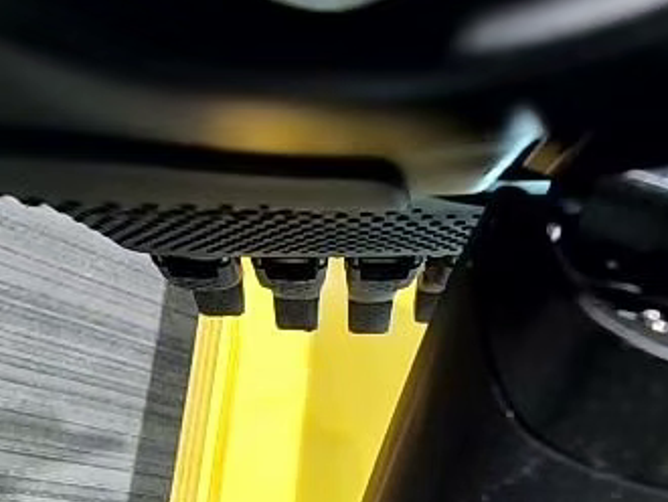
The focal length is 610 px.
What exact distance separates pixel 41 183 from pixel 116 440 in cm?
63.9

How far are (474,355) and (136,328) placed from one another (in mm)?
674

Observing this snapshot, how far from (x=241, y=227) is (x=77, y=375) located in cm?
61.4

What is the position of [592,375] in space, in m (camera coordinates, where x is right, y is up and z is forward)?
(0.026, -0.013, 0.061)

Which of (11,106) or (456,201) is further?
(456,201)

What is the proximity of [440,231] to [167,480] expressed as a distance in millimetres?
661

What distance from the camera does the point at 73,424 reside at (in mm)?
616

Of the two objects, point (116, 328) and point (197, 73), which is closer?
point (197, 73)

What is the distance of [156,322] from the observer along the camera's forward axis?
71.5 cm

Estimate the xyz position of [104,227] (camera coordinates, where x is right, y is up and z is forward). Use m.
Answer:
(-0.032, 0.003, 0.088)

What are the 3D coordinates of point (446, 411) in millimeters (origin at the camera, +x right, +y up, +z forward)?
(14, -19, 72)

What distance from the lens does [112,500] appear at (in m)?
0.616

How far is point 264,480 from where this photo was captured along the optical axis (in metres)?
0.517

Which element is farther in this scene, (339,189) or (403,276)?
(403,276)

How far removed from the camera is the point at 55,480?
587 millimetres

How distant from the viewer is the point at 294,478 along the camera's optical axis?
0.538m

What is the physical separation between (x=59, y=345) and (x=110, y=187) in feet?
2.059

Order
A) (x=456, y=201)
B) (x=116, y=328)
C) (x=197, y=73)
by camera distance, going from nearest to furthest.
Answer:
(x=197, y=73) < (x=456, y=201) < (x=116, y=328)

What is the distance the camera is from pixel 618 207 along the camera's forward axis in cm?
6.1

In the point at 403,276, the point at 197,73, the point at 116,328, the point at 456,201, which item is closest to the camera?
the point at 197,73

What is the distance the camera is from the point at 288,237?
9.7 centimetres

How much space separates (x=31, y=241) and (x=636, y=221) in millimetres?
679

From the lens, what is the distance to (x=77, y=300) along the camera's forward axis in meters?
0.663
